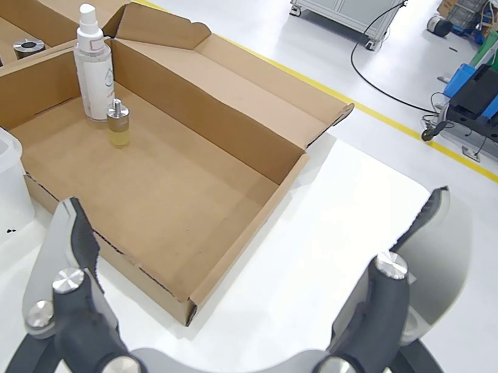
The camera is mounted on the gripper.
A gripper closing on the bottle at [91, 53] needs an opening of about 0.04 meters.
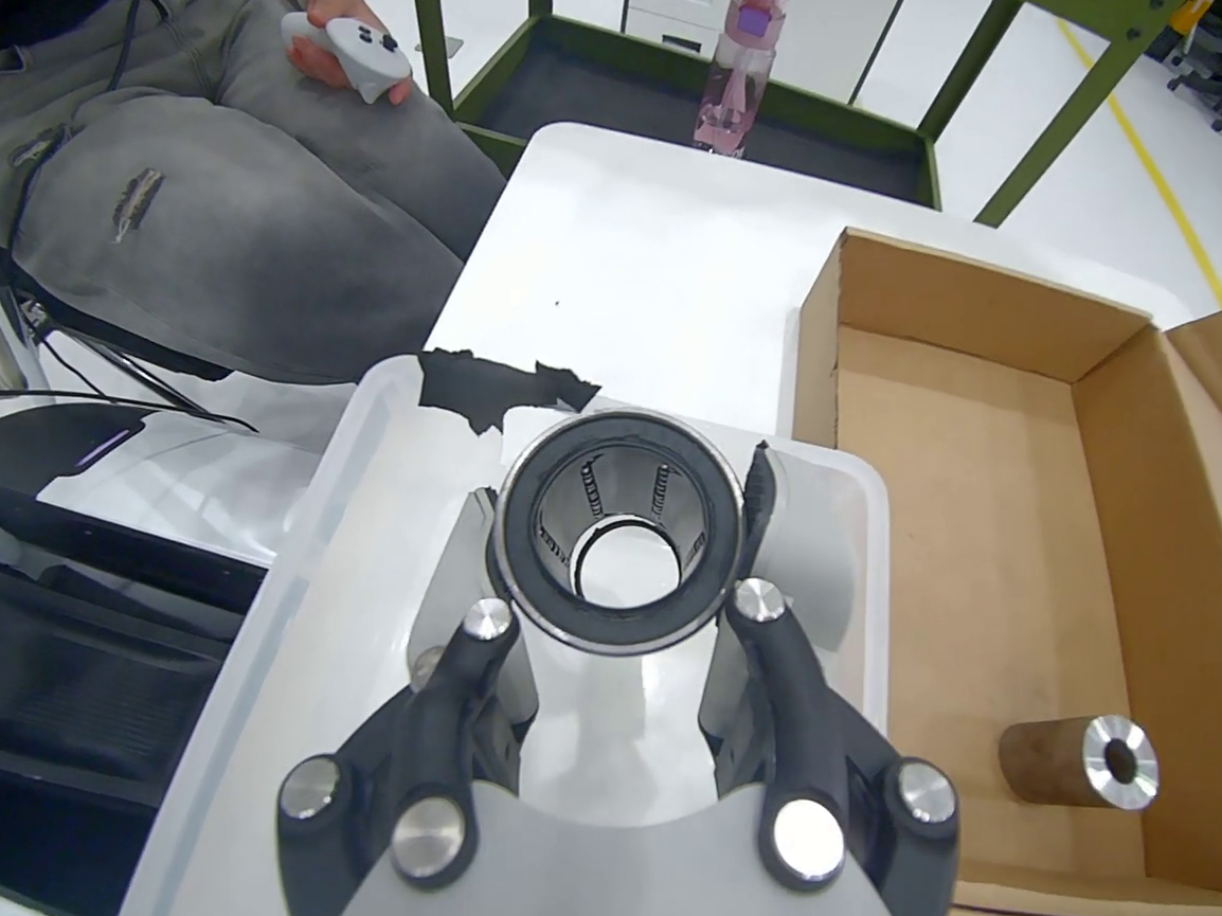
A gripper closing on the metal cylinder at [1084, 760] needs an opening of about 0.04 meters.
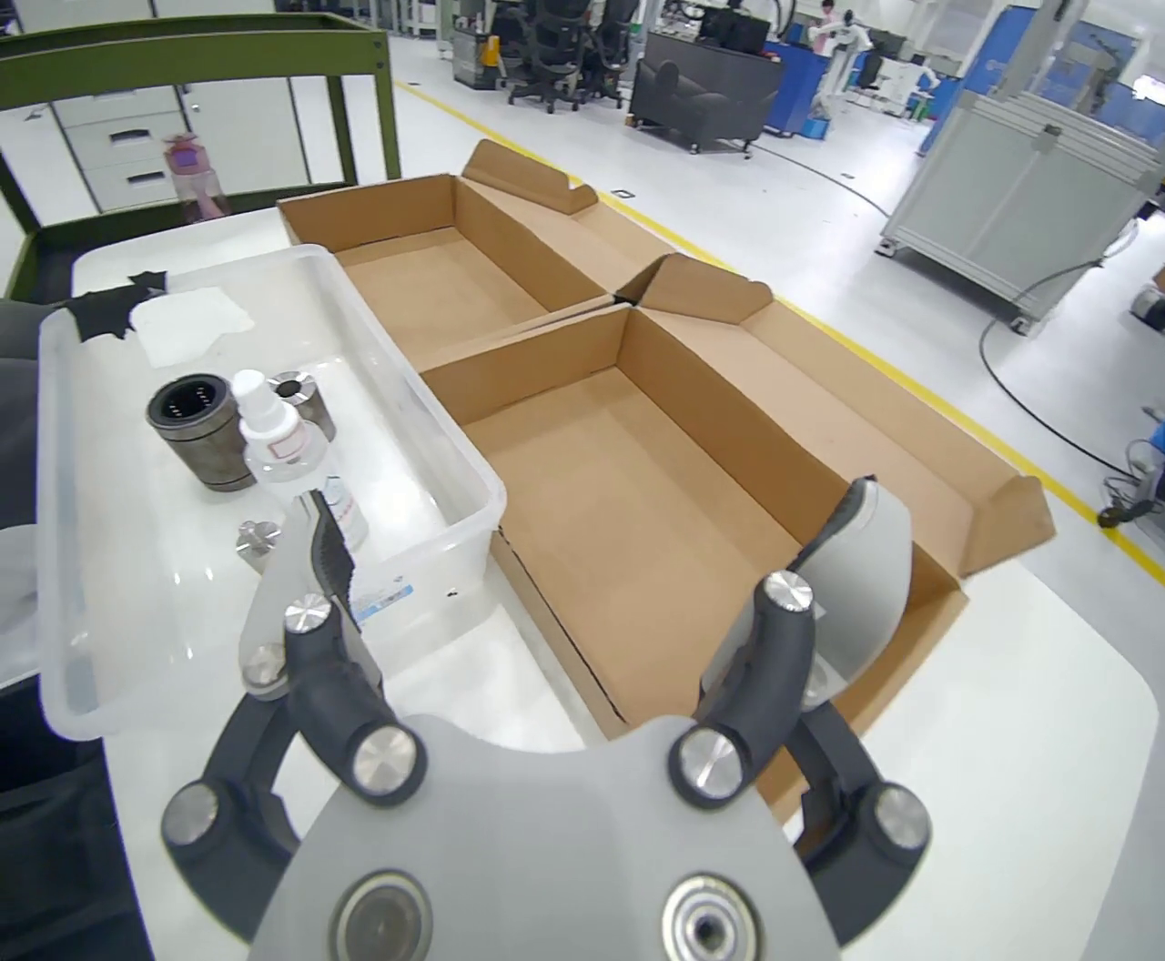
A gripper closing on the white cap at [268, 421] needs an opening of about 0.02 meters.
